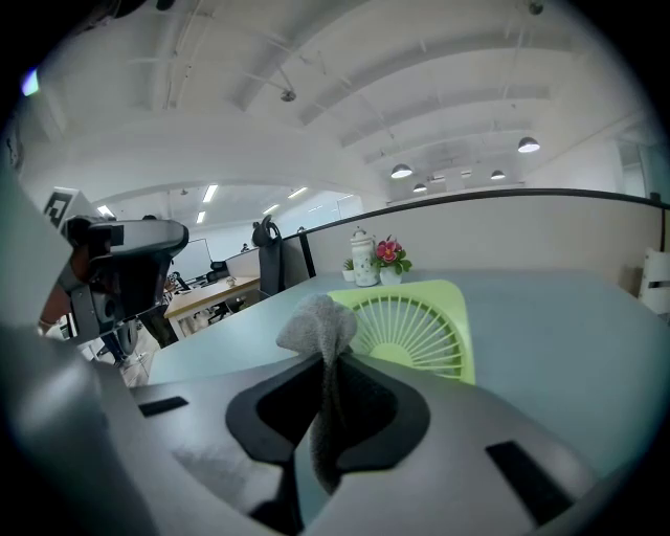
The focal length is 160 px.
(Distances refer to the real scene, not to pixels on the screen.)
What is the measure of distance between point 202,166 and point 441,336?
9.142 feet

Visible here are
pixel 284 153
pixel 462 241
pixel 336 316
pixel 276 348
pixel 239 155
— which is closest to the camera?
pixel 336 316

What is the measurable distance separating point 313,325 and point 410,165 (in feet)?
21.178

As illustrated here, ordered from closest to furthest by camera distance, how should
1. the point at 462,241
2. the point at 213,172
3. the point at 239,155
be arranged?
1. the point at 462,241
2. the point at 213,172
3. the point at 239,155

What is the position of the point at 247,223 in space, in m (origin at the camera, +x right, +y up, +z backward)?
(-3.014, 1.654, -4.917)

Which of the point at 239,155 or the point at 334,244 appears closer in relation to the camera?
the point at 334,244

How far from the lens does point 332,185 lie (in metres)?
3.606

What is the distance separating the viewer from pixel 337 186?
3748 millimetres

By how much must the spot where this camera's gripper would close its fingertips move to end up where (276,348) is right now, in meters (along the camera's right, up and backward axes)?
(-0.110, -0.103, -0.184)

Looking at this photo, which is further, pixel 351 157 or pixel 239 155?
pixel 351 157

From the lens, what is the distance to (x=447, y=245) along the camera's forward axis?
0.466 meters

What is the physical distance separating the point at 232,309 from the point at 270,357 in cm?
86.1

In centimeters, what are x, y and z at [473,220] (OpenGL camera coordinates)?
(44.1, 16.2, -39.2)

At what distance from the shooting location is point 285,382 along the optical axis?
6.3 centimetres

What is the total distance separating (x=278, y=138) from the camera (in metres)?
2.366

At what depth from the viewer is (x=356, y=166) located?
14.052 feet

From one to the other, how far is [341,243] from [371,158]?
5235mm

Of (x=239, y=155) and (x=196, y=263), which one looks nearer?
(x=239, y=155)

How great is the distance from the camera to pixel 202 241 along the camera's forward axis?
119.90 inches

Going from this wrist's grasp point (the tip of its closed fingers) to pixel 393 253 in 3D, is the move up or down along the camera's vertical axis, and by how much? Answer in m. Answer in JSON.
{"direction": "up", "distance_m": 0.099}

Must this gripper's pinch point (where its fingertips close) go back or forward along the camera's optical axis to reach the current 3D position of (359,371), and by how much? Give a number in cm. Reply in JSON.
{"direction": "back", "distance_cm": 3.0}

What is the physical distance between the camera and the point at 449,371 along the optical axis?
0.290 ft

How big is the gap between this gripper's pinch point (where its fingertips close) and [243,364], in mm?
254

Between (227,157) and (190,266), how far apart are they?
8.446ft

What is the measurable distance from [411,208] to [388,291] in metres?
0.505

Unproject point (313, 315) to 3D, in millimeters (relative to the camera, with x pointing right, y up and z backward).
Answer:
(-15, -31, -106)

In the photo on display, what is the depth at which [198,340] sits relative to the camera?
35.1 cm
